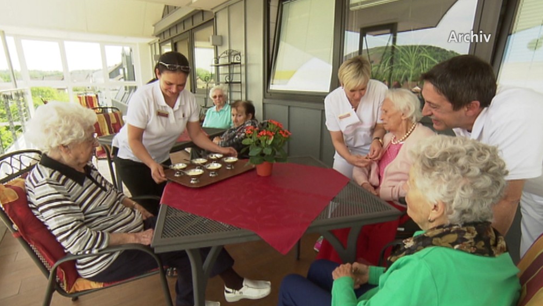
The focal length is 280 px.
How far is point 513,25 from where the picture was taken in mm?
1875

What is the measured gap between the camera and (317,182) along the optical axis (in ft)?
5.25

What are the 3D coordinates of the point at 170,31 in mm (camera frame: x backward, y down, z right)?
(-7793, -3409, -2835)

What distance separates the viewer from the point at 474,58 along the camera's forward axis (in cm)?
118

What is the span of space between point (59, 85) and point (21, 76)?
934mm

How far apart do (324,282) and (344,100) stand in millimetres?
1295

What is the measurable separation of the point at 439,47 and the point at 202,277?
242 centimetres

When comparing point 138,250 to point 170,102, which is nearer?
point 138,250

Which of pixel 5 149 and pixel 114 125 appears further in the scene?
pixel 114 125

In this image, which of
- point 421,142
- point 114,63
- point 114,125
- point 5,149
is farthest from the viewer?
point 114,63

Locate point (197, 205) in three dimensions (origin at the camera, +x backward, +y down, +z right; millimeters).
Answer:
(-1295, 243, -343)

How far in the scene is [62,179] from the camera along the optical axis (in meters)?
1.24

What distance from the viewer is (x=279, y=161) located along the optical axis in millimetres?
1599

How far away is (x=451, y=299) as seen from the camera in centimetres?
67

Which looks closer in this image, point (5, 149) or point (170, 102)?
point (170, 102)

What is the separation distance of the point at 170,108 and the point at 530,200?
210 cm

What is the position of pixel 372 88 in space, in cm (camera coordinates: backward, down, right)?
(-203, -47, 74)

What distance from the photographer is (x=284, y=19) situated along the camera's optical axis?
3.89m

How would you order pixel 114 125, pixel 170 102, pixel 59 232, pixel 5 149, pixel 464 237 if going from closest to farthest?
pixel 464 237, pixel 59 232, pixel 170 102, pixel 5 149, pixel 114 125

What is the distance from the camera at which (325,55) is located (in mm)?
3381

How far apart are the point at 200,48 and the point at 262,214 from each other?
612 centimetres

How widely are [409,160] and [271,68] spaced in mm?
3062

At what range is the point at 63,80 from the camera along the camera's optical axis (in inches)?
355
